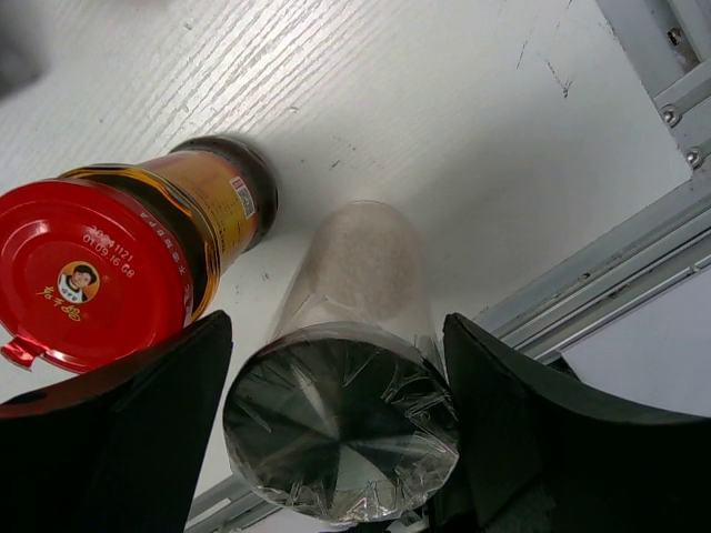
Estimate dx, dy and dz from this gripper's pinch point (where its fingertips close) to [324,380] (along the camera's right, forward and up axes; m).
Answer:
(-0.001, -0.042, -0.010)

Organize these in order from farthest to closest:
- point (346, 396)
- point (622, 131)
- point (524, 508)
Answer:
point (622, 131) → point (346, 396) → point (524, 508)

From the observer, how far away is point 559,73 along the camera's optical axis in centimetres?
21.7

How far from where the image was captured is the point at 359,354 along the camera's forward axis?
106mm

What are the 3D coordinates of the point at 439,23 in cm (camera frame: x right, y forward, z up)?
(4.1, 21.2, 12.3)

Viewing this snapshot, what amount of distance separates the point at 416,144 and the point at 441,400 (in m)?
0.164

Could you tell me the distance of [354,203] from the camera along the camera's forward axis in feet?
0.821

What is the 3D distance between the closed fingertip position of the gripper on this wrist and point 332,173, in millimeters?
120

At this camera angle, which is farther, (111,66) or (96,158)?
(96,158)

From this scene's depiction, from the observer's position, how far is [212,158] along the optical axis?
7.78 inches

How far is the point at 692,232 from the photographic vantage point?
0.251m

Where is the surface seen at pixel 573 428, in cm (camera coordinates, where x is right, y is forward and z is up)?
(3.0, 6.0, -2.2)

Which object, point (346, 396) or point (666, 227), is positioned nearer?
point (346, 396)

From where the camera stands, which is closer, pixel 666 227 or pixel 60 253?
pixel 60 253

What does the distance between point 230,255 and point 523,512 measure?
14.2 cm

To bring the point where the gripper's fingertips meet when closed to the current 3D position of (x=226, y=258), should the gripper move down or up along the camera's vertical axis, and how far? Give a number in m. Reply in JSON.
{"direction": "up", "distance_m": 0.023}

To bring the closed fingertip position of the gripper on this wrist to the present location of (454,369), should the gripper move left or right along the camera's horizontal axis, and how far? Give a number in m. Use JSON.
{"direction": "right", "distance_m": 0.036}

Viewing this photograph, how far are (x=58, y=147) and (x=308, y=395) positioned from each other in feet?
0.778

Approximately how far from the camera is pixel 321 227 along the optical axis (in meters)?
0.249

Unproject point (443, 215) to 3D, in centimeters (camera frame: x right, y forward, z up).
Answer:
(5.0, 25.0, 3.3)

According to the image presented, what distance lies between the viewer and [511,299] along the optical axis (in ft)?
0.888

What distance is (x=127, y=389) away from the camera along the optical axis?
82 millimetres

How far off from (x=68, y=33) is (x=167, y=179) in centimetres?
14.6

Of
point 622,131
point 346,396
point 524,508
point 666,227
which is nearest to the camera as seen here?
point 524,508

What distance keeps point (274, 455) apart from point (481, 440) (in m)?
0.052

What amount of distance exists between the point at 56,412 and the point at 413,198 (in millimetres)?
209

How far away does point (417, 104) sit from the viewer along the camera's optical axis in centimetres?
22.8
